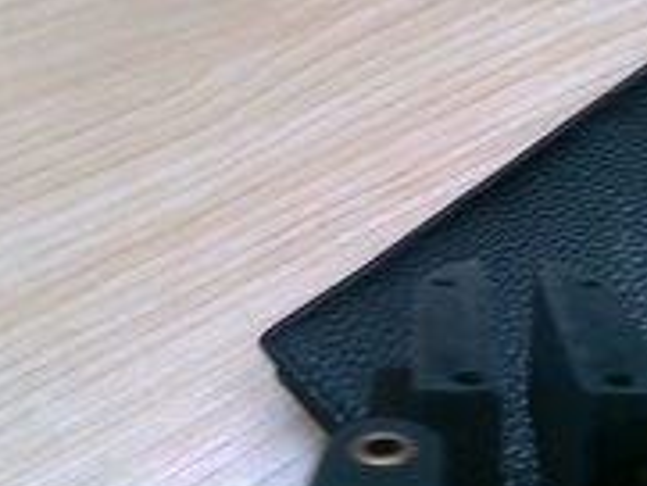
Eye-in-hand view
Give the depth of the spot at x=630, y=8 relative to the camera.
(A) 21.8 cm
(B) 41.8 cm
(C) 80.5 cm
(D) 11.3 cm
A

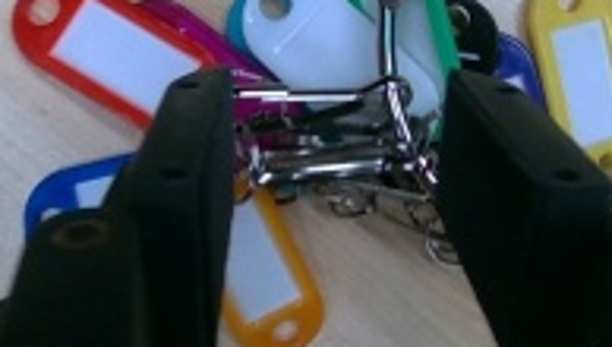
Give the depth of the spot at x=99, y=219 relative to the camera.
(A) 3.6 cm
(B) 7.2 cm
B

